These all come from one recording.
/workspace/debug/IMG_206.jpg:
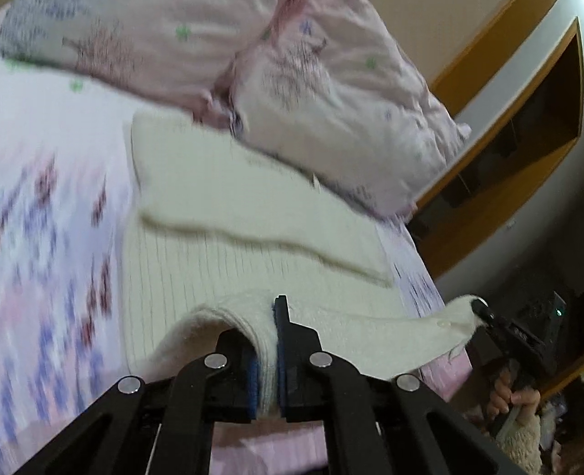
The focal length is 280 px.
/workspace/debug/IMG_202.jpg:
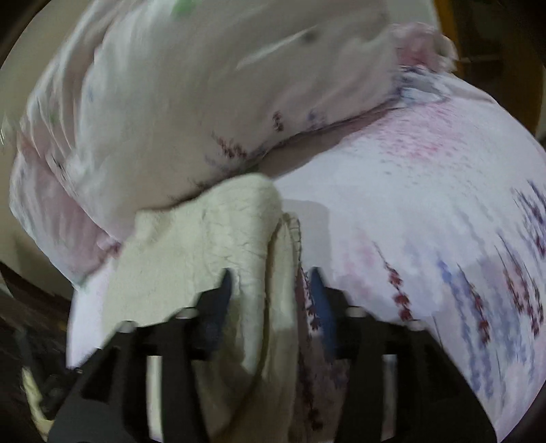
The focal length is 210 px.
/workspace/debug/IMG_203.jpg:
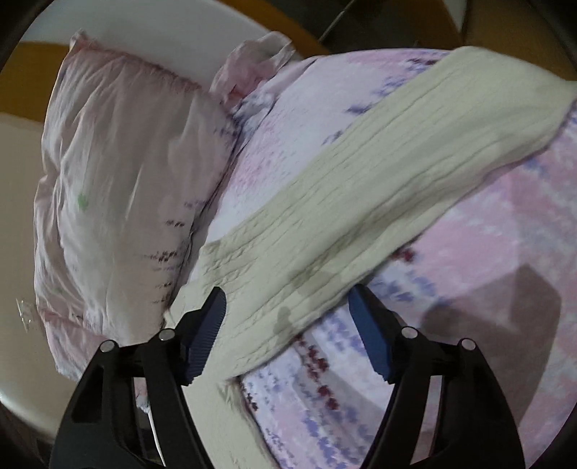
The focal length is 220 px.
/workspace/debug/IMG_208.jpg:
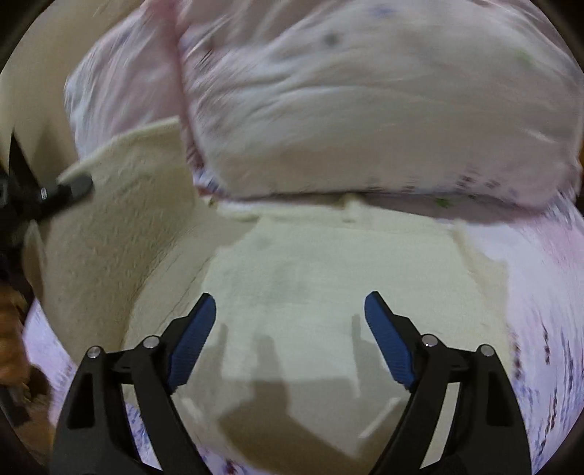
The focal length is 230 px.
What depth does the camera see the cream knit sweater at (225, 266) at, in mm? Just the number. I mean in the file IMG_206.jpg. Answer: 247
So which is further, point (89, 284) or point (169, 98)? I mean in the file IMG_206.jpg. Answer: point (169, 98)
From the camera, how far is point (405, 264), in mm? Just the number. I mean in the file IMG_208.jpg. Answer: 184
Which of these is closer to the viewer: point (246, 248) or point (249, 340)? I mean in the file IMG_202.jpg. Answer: point (249, 340)
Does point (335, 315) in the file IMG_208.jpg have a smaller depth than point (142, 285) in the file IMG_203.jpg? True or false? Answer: True.
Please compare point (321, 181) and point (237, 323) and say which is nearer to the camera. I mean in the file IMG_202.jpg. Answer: point (237, 323)
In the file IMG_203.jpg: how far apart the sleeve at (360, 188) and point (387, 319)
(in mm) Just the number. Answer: 77
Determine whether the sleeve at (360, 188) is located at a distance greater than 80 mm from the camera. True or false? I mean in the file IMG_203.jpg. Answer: True.
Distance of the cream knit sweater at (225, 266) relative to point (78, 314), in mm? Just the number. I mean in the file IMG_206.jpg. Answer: 135
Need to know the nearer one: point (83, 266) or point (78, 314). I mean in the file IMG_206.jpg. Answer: point (78, 314)
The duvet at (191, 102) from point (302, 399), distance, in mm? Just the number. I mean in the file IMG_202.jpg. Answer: 240
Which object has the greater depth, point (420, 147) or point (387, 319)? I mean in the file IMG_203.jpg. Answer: point (420, 147)
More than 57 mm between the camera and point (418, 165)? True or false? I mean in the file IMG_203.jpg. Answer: True.
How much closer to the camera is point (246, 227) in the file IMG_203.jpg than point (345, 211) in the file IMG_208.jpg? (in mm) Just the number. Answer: 41
